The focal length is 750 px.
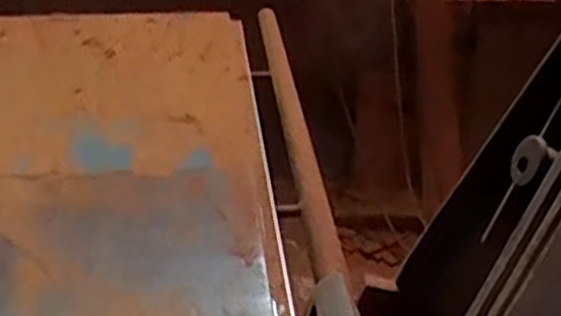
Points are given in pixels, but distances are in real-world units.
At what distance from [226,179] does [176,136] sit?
14.1cm

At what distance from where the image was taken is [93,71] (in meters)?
1.261

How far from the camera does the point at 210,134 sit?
1.069 meters

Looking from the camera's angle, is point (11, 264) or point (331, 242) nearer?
point (11, 264)

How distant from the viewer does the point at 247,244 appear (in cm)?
84.2

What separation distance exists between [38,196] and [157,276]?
0.222m

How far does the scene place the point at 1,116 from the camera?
1.120 meters

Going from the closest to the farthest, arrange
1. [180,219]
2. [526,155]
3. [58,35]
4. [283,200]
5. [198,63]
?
1. [526,155]
2. [180,219]
3. [283,200]
4. [198,63]
5. [58,35]

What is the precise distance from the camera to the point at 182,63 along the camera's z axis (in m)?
1.307

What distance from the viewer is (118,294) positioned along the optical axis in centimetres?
76.5

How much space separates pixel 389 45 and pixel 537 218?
146.5 cm

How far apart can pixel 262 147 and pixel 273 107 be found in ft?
0.619

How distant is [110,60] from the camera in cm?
130.4

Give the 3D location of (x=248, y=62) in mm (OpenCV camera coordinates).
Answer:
(-57, -170, 1347)

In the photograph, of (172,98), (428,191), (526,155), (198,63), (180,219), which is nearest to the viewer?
(526,155)

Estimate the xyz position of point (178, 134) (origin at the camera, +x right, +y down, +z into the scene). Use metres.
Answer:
(-0.146, -0.034, 1.080)

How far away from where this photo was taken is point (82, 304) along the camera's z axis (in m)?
0.751

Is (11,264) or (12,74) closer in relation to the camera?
(11,264)

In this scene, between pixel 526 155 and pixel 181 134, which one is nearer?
pixel 526 155

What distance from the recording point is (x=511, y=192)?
637 mm

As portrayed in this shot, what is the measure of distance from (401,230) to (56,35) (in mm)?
1227

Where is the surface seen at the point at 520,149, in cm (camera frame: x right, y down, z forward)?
(20.3, -0.7, 63.7)

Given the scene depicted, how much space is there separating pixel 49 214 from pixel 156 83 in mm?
396
